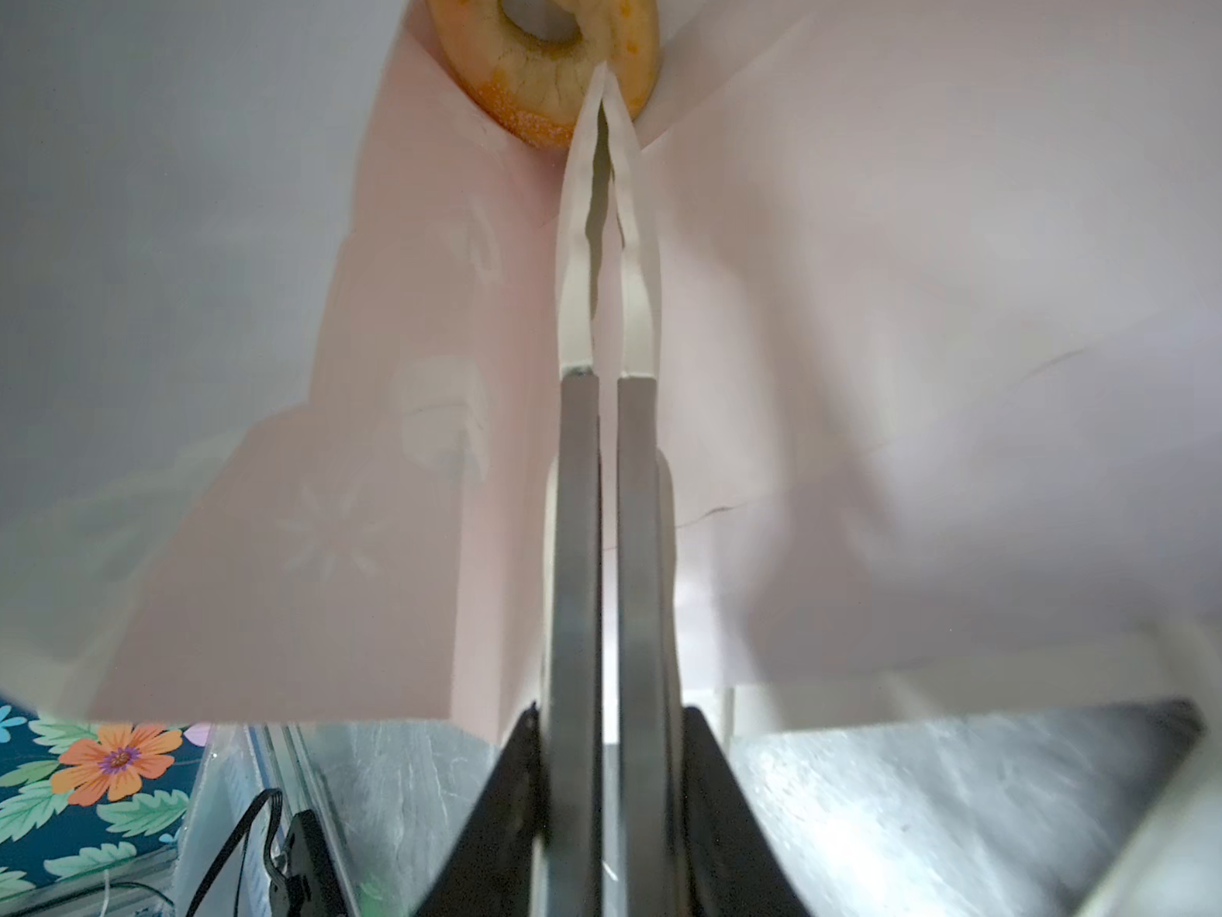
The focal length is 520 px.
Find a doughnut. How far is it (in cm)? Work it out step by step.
Location: (524, 74)
Opposite edges: (451, 67), (658, 67)
Size in the image = 658 - 451 = 207 px
Physical size ≈ 8.0 cm
Depth = focal length × physical size / size in the image = 520 × 8.0 / 207 = 20.1 cm
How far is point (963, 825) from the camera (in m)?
0.134
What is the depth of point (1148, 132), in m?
0.119
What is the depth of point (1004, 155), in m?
0.137
